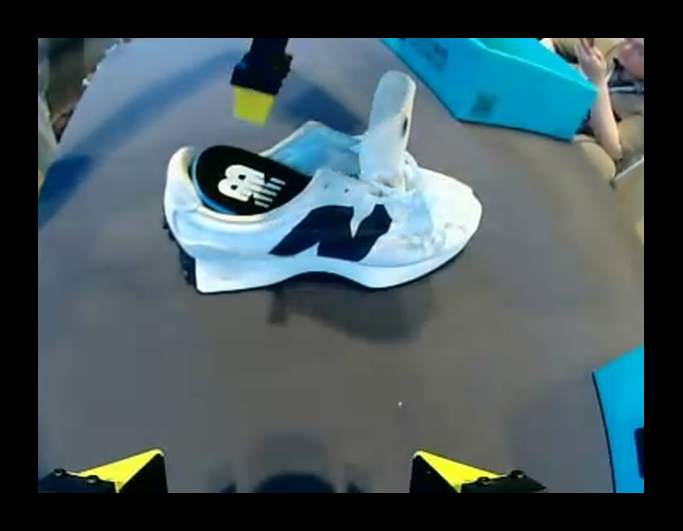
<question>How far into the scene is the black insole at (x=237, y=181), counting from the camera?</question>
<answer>24.5 cm from the camera.</answer>
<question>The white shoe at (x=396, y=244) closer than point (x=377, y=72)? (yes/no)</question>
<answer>Yes.</answer>
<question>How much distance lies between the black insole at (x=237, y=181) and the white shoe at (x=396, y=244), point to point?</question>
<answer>About 13.9 cm.</answer>
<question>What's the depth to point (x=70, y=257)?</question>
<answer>Roughly 29.8 cm from the viewpoint.</answer>
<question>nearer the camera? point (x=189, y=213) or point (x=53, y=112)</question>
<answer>That's point (x=189, y=213).</answer>
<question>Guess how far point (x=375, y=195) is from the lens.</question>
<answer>Maybe 25.8 cm.</answer>
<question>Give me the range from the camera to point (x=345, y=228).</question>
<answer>About 26.8 cm from the camera.</answer>
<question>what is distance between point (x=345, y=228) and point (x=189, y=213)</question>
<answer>Roughly 11.7 cm.</answer>
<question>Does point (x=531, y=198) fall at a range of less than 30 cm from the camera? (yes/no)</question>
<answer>No.</answer>
